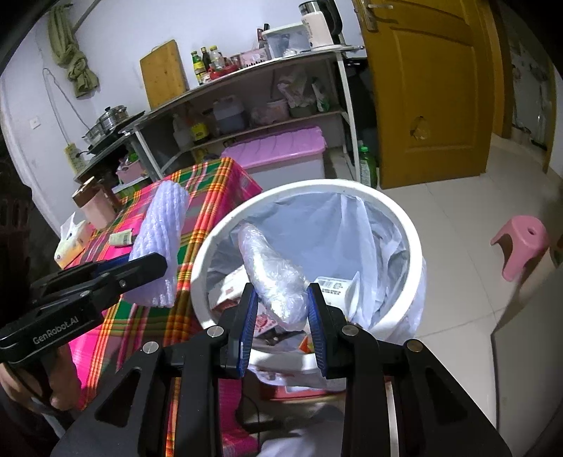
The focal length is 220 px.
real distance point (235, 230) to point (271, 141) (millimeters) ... 871
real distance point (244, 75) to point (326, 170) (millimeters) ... 772
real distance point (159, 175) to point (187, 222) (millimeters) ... 918
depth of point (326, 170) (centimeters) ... 129.6
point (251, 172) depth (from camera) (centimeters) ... 91.7
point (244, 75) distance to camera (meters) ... 0.718
